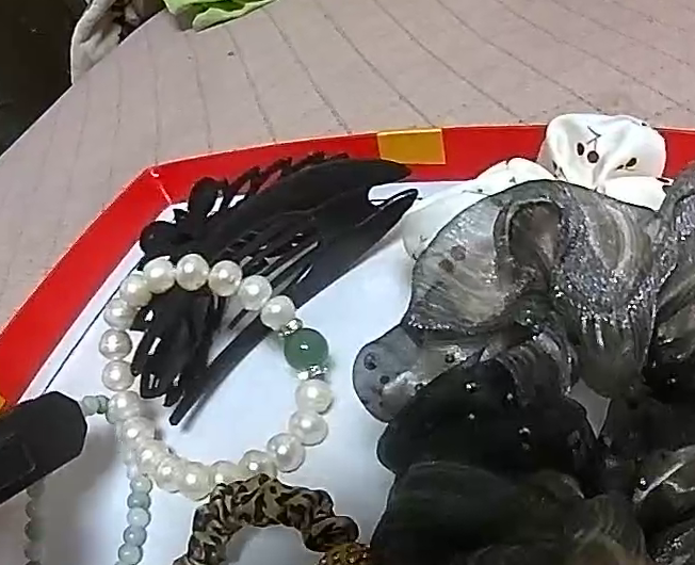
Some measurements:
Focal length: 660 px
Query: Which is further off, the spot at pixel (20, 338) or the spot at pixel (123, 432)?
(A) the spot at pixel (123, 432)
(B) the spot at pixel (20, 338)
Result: (B) the spot at pixel (20, 338)
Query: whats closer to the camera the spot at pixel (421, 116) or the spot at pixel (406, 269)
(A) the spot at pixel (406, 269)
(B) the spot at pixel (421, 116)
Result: (A) the spot at pixel (406, 269)
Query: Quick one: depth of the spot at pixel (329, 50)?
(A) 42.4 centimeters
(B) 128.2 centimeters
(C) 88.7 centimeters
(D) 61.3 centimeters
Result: (A) 42.4 centimeters
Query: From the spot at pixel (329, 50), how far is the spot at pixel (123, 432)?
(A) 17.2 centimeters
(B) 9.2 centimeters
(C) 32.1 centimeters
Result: (C) 32.1 centimeters
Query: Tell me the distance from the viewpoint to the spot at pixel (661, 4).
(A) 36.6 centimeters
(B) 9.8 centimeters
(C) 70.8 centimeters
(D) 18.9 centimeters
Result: (A) 36.6 centimeters
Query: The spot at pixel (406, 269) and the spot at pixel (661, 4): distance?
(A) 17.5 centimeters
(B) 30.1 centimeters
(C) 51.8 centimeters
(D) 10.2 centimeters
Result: (B) 30.1 centimeters
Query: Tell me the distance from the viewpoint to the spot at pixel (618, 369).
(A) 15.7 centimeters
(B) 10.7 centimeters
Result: (B) 10.7 centimeters
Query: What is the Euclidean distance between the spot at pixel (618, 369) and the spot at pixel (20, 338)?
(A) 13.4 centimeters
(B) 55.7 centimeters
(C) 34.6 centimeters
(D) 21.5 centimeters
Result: (D) 21.5 centimeters
